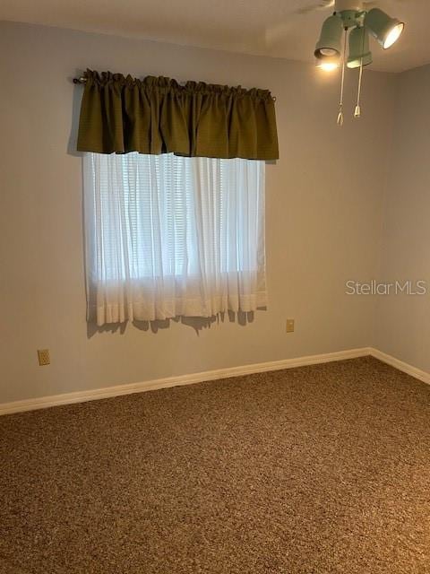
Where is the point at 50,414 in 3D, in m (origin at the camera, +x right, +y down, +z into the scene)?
(-1.04, 0.81, 2.69)

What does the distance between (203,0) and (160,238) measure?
131 cm

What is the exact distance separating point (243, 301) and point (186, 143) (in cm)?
116

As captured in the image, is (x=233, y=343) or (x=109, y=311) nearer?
(x=109, y=311)

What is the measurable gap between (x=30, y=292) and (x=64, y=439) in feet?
2.95

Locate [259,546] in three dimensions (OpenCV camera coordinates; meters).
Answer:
(0.18, 1.04, 1.71)

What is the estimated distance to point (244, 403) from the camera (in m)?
2.86

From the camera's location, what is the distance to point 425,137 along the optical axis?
10.1 feet

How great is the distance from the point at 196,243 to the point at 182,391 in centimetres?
105

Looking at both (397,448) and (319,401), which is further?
(319,401)

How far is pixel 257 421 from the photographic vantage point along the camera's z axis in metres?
2.63

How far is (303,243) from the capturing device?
327 cm

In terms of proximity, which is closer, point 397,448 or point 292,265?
point 397,448

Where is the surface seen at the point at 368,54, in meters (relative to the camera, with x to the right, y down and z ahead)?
(0.72, -1.09, 1.99)

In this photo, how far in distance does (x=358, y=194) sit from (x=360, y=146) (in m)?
0.36

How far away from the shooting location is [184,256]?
2855 mm

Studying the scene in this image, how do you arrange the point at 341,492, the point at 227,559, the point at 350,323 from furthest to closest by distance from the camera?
the point at 350,323
the point at 341,492
the point at 227,559

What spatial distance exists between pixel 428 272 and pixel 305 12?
1.98 meters

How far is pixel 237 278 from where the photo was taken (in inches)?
120

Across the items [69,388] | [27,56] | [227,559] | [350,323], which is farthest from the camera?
[350,323]

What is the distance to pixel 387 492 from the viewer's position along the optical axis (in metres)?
2.02

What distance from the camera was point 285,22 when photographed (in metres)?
2.28

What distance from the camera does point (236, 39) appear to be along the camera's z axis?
2539 mm
